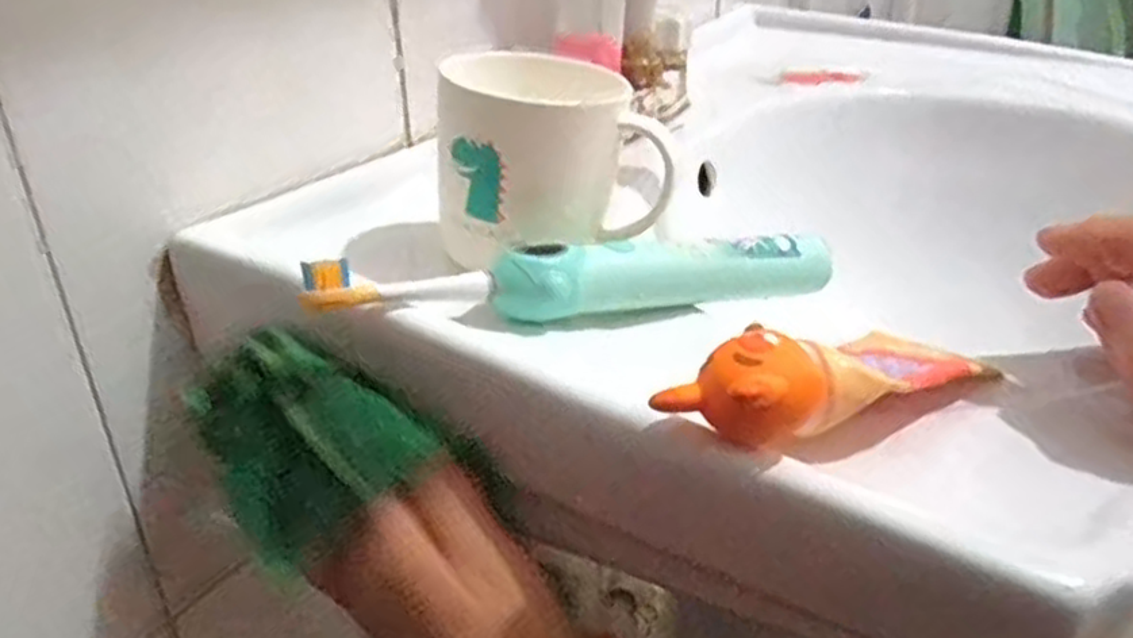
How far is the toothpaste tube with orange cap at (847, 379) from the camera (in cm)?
28.0
